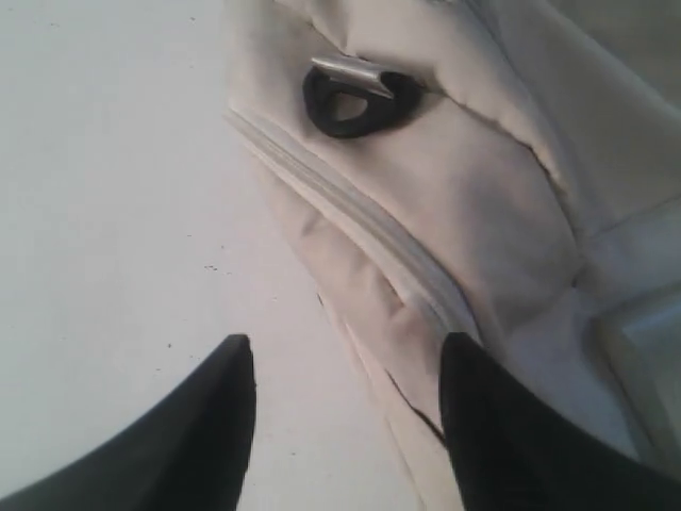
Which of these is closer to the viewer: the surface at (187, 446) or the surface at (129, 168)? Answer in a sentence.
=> Looking at the surface at (187, 446) and the surface at (129, 168), what sits nearer the lens is the surface at (187, 446).
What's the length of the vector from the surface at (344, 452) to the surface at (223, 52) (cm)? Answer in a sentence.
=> The surface at (223, 52) lies at a distance from the surface at (344, 452) of about 30.5 centimetres.
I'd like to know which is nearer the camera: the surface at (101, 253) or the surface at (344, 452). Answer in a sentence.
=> From the camera's viewpoint, the closer of the surface at (101, 253) and the surface at (344, 452) is the surface at (344, 452).
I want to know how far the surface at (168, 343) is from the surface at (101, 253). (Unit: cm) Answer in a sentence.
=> The real-world distance between the surface at (168, 343) and the surface at (101, 253) is approximately 8.5 centimetres.
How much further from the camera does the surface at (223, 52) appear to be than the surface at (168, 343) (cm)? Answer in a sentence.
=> In this image, the surface at (223, 52) is behind the surface at (168, 343) by roughly 7.1 centimetres.
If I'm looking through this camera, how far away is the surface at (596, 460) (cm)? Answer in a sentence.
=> The surface at (596, 460) lies at roughly 7.0 centimetres from the camera.
